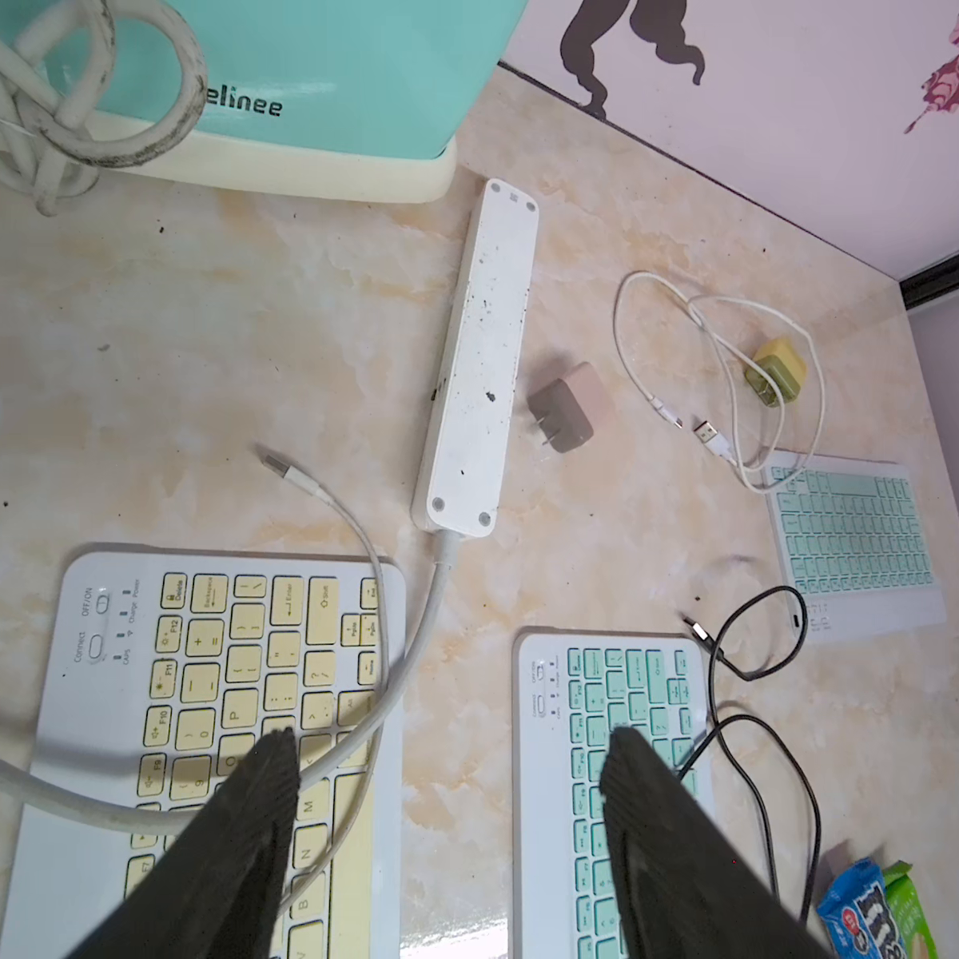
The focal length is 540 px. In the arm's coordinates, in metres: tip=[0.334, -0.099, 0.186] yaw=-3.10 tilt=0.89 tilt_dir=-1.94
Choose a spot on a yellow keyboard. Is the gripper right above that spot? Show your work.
Yellow keyboard: at (233, 655)
Going straight down, the gripper lands at: (273, 697)
Gap right in the image ≈ -0.018 m
Gap up in the image ≈ 0.017 m
Image right, in the arm's axes = (cos(yaw), sin(yaw)) = (cos(-3.10), sin(-3.10)) = (-0.999, -0.042)
Image up, in the arm's axes = (-sin(yaw), cos(yaw)) = (0.042, -0.999)
Move = gap right × image right + gap up × image up = -0.018 × (-0.999, -0.042) + 0.017 × (0.042, -0.999) = (0.019, -0.016) m
New position = tip + move = (0.334, -0.099) + (0.019, -0.016) = (0.353, -0.115) m
Distance to move = √(0.019² + (-0.016)²) = 0.025 m
Lined up (within 0.02 m)? 0.025 ≥ 0.02, so no
